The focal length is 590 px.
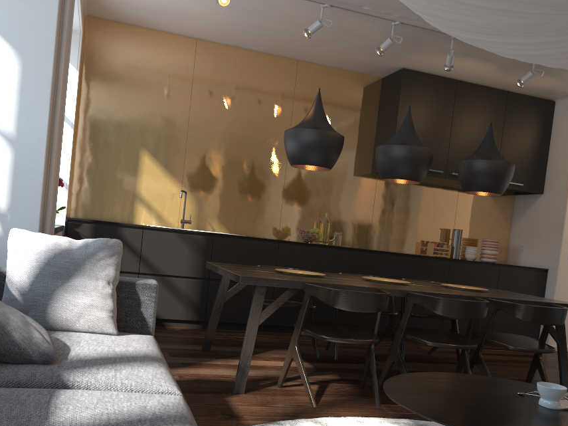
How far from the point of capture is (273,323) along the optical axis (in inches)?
218

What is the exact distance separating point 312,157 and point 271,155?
2398 millimetres

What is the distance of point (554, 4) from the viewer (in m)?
1.22

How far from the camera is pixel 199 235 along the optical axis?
210 inches

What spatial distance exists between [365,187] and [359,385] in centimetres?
316

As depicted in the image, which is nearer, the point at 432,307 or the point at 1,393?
the point at 1,393

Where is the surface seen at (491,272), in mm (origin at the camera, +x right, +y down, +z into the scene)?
(2234, 643, 6278)

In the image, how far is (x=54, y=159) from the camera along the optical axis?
10.1 feet

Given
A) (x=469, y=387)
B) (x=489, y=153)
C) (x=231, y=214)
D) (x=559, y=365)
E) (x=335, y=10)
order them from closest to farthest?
(x=469, y=387)
(x=559, y=365)
(x=489, y=153)
(x=335, y=10)
(x=231, y=214)

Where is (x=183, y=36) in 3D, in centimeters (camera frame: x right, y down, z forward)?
(-99, -173, 599)

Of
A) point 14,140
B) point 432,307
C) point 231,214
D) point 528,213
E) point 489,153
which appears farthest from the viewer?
point 528,213

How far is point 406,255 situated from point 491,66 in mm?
2007

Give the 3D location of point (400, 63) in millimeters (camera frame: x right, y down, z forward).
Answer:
(1174, -1501, 6096)

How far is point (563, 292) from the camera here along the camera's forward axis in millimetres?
6396

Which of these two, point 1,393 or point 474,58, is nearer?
point 1,393

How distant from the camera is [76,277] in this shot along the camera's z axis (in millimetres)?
2462

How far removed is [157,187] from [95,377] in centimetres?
422

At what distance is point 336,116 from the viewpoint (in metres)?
6.49

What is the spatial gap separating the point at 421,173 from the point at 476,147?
2.63m

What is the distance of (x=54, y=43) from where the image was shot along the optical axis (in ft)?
9.72

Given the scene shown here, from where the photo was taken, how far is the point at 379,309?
3.29 metres

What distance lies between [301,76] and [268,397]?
397 cm
